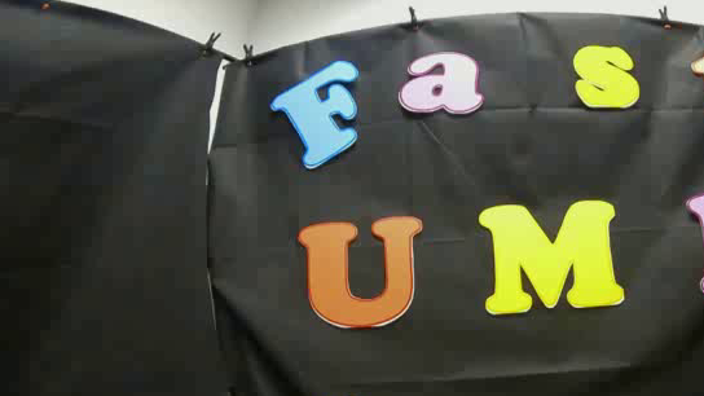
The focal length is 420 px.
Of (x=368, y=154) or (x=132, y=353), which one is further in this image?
(x=368, y=154)

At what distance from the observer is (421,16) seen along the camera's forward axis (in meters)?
1.223

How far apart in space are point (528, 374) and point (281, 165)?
34.14 inches

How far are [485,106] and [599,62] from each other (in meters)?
0.375

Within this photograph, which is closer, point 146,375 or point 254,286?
point 146,375

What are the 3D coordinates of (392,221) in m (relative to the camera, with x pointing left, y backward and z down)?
(-0.096, -0.975, 0.064)

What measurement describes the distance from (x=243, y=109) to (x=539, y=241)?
0.951 m

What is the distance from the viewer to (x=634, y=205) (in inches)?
32.33

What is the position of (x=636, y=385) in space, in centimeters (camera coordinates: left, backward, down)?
(-63.9, -68.2, 46.5)

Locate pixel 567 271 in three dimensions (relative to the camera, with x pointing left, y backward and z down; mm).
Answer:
(-480, -820, 173)

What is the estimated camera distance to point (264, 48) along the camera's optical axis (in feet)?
4.435

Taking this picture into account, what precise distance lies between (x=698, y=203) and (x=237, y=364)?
1.266m

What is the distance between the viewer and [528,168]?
0.929m

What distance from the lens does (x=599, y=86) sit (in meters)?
0.944

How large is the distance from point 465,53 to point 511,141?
1.177ft

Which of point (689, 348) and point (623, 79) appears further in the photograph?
point (623, 79)

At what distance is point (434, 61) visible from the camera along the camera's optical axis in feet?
3.635

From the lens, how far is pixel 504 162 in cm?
95.2

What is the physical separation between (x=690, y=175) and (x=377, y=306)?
87.2 cm

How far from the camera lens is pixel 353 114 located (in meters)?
1.116

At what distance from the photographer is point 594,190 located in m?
0.862
